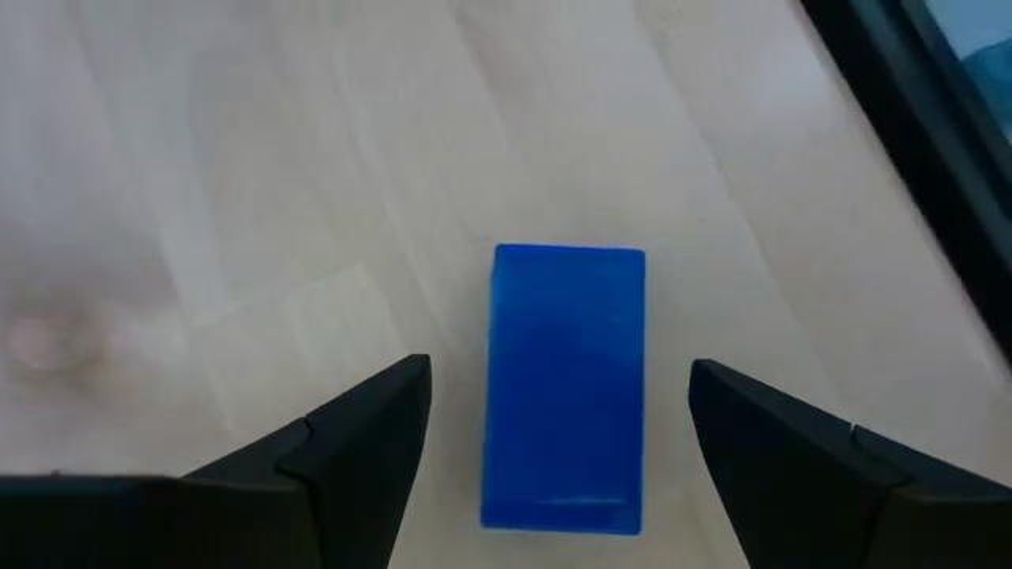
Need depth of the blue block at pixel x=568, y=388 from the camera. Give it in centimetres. 11.2 centimetres from the camera.
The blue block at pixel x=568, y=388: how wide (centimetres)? Around 3.4 centimetres, I'd say.
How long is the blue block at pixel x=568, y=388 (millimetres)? Best guess, 61 millimetres.
